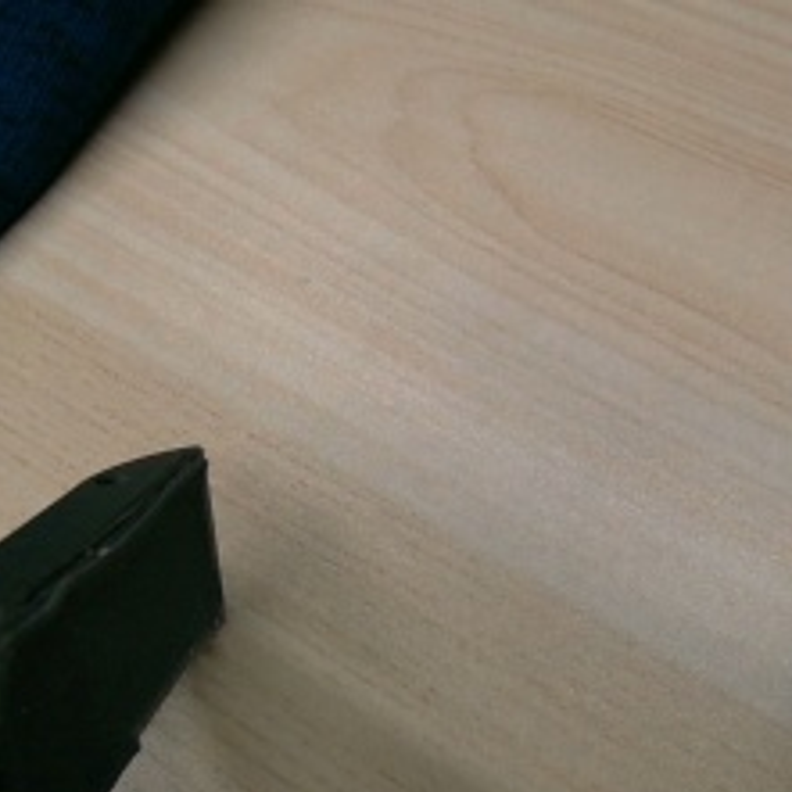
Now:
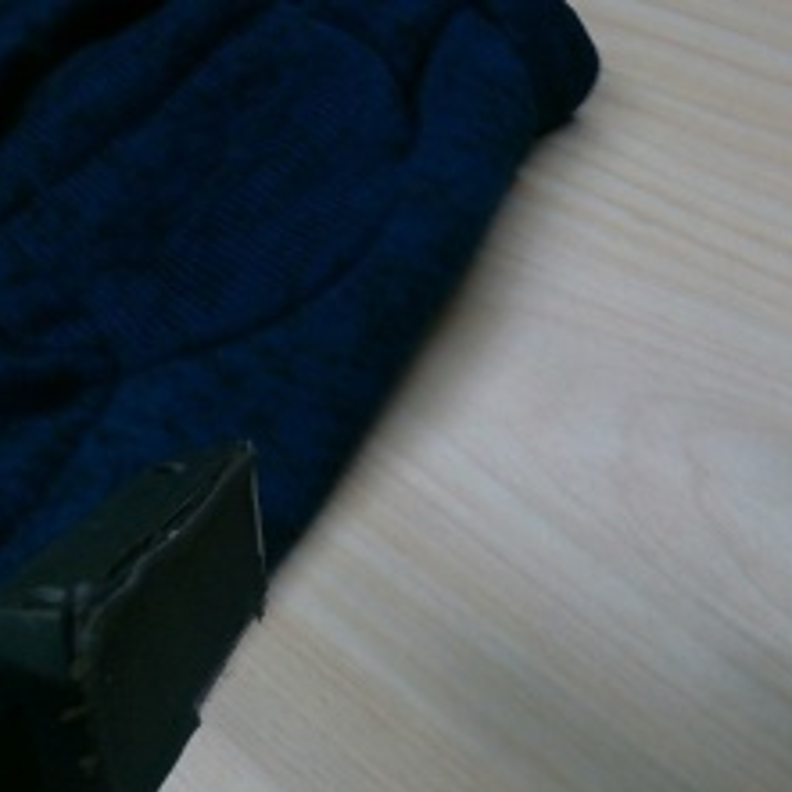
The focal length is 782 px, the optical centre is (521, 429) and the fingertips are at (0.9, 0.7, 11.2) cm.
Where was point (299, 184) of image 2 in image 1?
out of view
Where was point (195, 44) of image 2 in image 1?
out of view
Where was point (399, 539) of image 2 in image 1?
[146, 208]
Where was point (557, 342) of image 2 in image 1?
[328, 28]
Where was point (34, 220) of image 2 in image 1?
out of view
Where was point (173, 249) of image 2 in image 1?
out of view
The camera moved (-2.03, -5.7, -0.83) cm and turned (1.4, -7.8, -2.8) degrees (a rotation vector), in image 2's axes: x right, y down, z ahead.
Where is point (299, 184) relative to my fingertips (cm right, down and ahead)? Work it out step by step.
Match in image 1: out of view, so can't triangulate
Depth by eye ≈ 18.2 cm
Right of the camera = (x − centre x) × depth / focal length = (299 − 521) × 18.2 / 782 = -5.2 cm
Down from the camera = (y − centre y) × depth / focal length = (184 − 429) × 18.2 / 782 = -5.7 cm
From the fingertips = (right, down, depth) − fingertips = (-5.2, -5.7, 18.2) − (0.9, 0.7, 11.2) = (-6.1, -6.4, 7.0) cm
Between the fingers? no
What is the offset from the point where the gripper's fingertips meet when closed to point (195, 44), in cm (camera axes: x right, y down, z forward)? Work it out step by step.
Match in image 1: out of view, so can't triangulate
Depth by eye ≈ 19.7 cm
Right of the camera = (x − centre x) × depth / focal length = (195 − 521) × 19.7 / 782 = -8.2 cm
Down from the camera = (y − centre y) × depth / focal length = (44 − 429) × 19.7 / 782 = -9.7 cm
From the fingertips = (right, down, depth) − fingertips = (-8.2, -9.7, 19.7) − (0.9, 0.7, 11.2) = (-9.1, -10.4, 8.5) cm
Between the fingers? no
